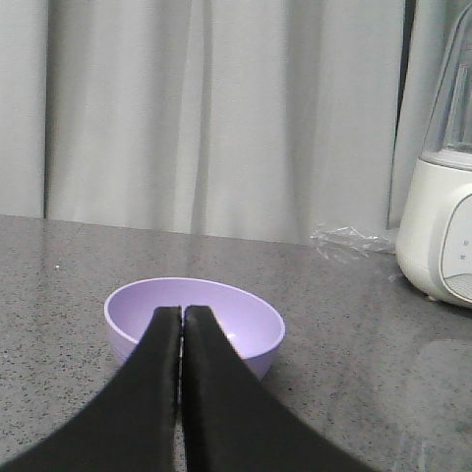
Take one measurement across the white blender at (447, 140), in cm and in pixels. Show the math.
Actual span ≈ 33.3 cm
Opposite edges: (447, 45), (447, 302)
Apparent span = 302 − 45 = 257 px
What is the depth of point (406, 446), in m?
0.332
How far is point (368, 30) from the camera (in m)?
0.737
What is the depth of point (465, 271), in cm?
55.0
